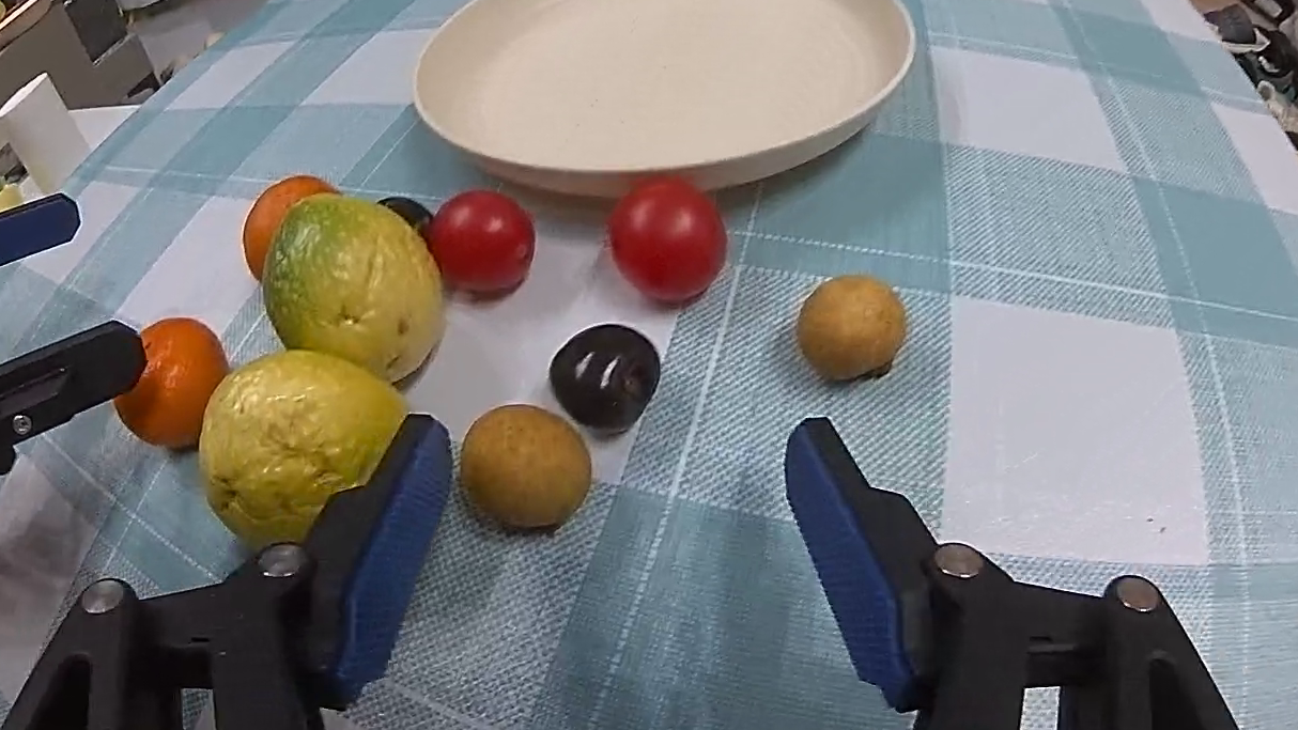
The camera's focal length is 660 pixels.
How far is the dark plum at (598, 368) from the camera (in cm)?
15.4
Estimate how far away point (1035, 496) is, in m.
0.120
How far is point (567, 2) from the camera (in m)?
0.307
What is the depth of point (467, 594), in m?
0.129
